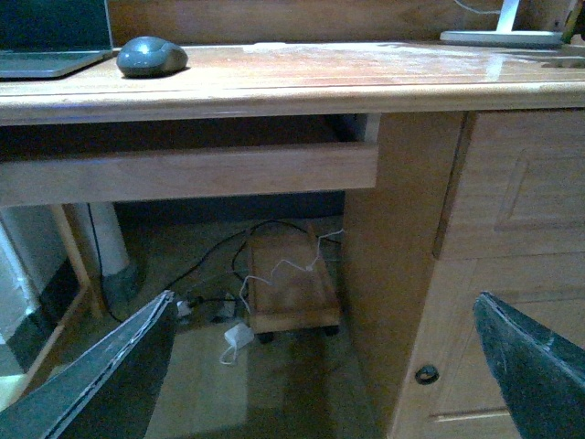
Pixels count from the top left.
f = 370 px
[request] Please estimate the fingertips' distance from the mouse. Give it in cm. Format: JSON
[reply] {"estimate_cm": 37.6}
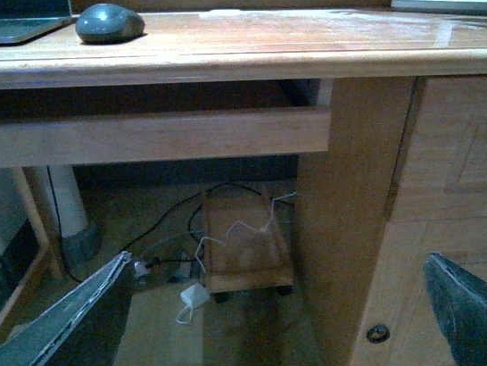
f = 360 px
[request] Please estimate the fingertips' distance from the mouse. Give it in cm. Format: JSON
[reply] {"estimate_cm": 37.6}
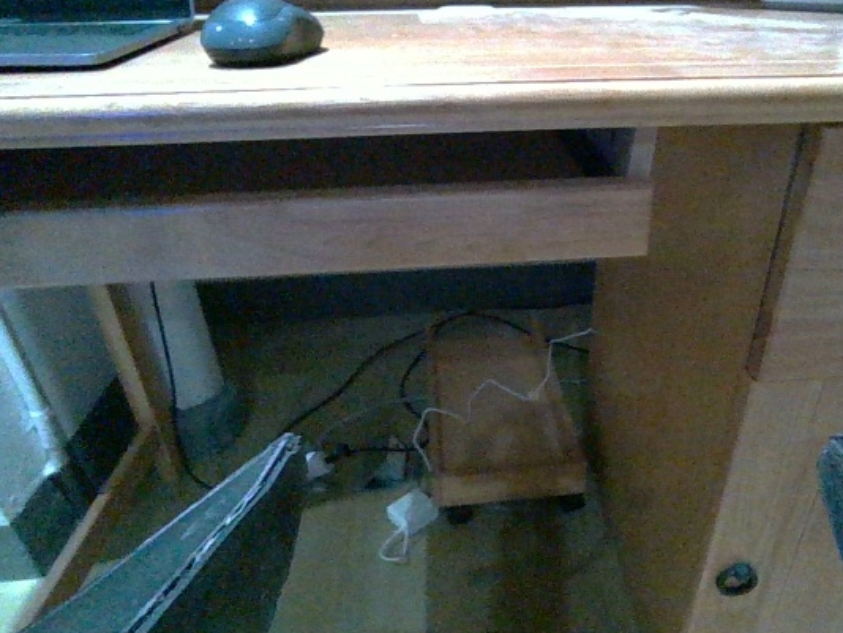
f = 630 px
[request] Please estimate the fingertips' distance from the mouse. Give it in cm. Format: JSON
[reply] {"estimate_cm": 37.7}
